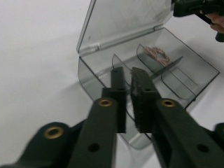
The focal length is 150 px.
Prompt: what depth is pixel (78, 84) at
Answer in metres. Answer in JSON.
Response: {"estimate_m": 0.210}

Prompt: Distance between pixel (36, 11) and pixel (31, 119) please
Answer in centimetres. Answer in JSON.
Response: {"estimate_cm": 21.1}

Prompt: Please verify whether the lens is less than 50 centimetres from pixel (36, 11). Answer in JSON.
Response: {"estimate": true}

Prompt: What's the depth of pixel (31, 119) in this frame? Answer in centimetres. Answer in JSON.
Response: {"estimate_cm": 16.8}

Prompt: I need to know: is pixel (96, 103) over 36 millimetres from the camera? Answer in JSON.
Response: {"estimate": true}

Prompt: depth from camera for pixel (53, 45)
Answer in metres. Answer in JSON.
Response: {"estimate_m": 0.243}

